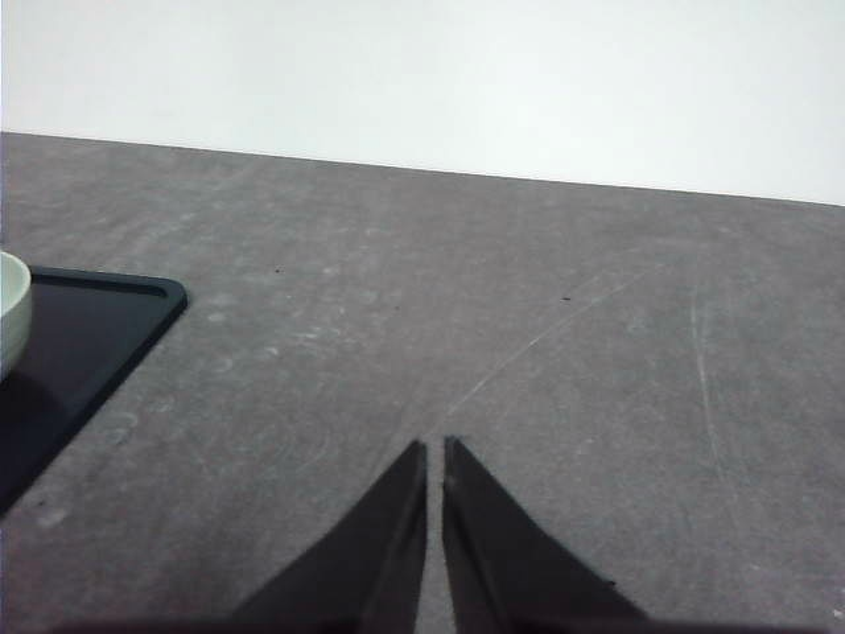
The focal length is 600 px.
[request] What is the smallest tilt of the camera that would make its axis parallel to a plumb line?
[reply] approximately 59 degrees
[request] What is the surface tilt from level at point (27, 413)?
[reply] approximately 1 degree
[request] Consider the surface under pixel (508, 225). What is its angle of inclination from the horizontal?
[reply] approximately 0 degrees
